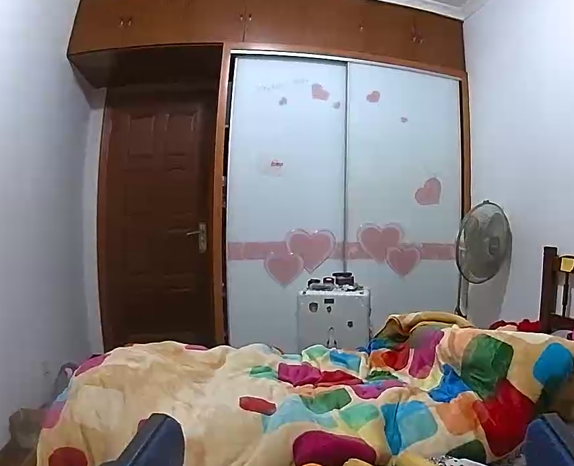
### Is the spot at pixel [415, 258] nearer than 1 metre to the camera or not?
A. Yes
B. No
B. No

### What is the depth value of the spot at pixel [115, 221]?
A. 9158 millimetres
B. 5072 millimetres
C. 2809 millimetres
C. 2809 millimetres

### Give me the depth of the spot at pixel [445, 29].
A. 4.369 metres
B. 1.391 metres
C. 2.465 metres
C. 2.465 metres

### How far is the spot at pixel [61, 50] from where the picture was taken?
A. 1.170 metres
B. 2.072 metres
B. 2.072 metres

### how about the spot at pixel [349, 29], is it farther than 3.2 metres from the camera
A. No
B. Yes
A. No

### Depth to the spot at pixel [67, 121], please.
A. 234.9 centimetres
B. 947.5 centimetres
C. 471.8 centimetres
A. 234.9 centimetres

